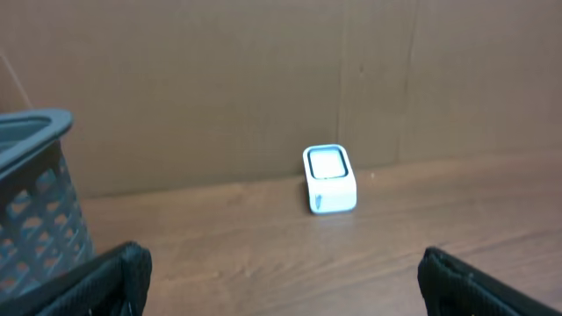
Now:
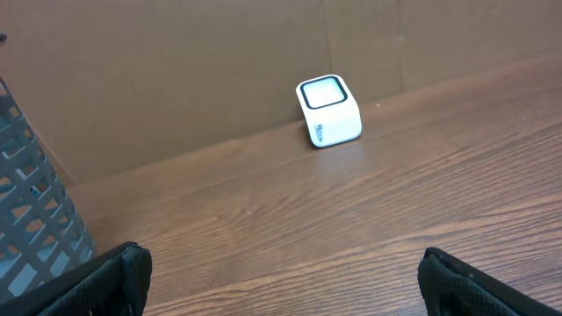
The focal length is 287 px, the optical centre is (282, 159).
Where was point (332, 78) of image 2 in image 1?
[336, 149]
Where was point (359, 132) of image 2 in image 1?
[353, 206]
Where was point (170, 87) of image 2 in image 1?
[187, 128]
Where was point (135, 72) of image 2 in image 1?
[157, 110]
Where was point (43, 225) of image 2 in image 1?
hidden
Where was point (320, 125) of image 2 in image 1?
[320, 195]
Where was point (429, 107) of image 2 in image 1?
[417, 190]
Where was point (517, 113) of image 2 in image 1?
[489, 216]
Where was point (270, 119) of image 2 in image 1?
[274, 169]
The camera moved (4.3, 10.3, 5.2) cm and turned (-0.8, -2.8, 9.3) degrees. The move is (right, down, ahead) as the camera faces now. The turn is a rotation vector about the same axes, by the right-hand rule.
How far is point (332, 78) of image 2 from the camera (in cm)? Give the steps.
Same point in image 1: (336, 149)
Lens distortion: small
Without the rotation = (336, 149) rotated by (0.8, 2.8, -9.3) degrees = (348, 135)
Shift in y = 135 - 78 = 57 px
Pixels from centre = 135 - 159 = -24 px
Depth = (focal length * move down - pixels from centre * move ahead) / shift = (287 * 10.3 - (-24) * 5.2) / 57 = (2956.1 - (-124.8)) / 57 = 3080.9 / 57 = 54.1 cm
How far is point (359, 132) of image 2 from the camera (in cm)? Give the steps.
Same point in image 1: (353, 206)
Lens distortion: small
Without the rotation = (353, 206) rotated by (0.8, 2.8, -9.3) degrees = (374, 189)
Shift in y = 189 - 132 = 57 px
Pixels from centre = 189 - 159 = 30 px
Depth = (focal length * move down - pixels from centre * move ahead) / shift = (287 * 10.3 - 30 * 5.2) / 57 = (2956.1 - 156) / 57 = 2800.1 / 57 = 49.1 cm
